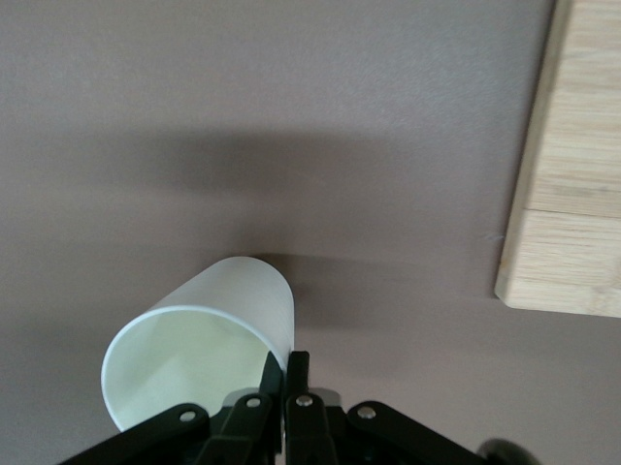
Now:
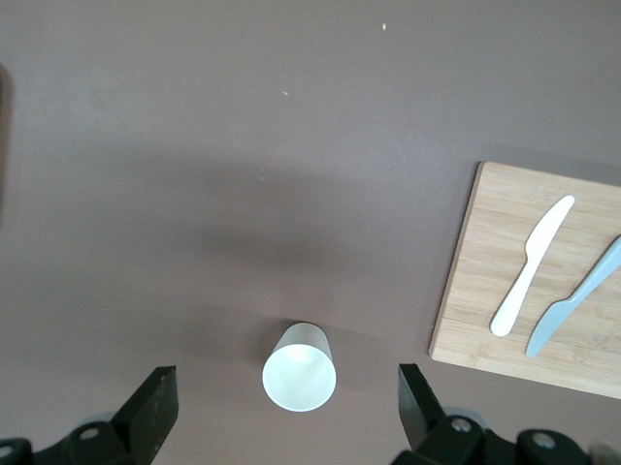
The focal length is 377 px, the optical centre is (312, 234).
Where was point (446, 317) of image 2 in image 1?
[536, 208]
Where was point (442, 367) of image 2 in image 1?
[530, 319]
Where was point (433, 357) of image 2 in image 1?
[508, 302]
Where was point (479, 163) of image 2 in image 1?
out of view
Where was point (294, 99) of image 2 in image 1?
out of view
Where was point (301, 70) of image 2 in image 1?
out of view
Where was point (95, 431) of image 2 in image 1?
on the gripper
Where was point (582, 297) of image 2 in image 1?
out of view
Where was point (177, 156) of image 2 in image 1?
out of view
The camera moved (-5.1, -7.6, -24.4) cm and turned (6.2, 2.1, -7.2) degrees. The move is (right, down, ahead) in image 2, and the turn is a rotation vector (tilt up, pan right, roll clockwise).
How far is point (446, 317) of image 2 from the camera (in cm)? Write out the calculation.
Match in image 1: (536, 208)
Lens distortion: small
Without the rotation = (536, 208) rotated by (-6.2, -2.1, 7.2) degrees = (517, 276)
Shift in x = 517 - 446 = 71 px
Pixels from centre = 517 - 312 = 205 px
Depth = (focal length * move right - pixels from centre * move ahead) / shift = (377 * (-5.1) - 205 * (-24.4)) / 71 = (-1922.7 - (-5002)) / 71 = 3079.3 / 71 = 43.4 cm
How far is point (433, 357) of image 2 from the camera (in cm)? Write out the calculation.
Match in image 1: (508, 302)
Lens distortion: small
Without the rotation = (508, 302) rotated by (-6.2, -2.1, 7.2) degrees = (484, 367)
Shift in x = 484 - 433 = 51 px
Pixels from centre = 484 - 312 = 172 px
Depth = (focal length * move right - pixels from centre * move ahead) / shift = (377 * (-5.1) - 172 * (-24.4)) / 51 = (-1922.7 - (-4196.8)) / 51 = 2274.1 / 51 = 44.6 cm
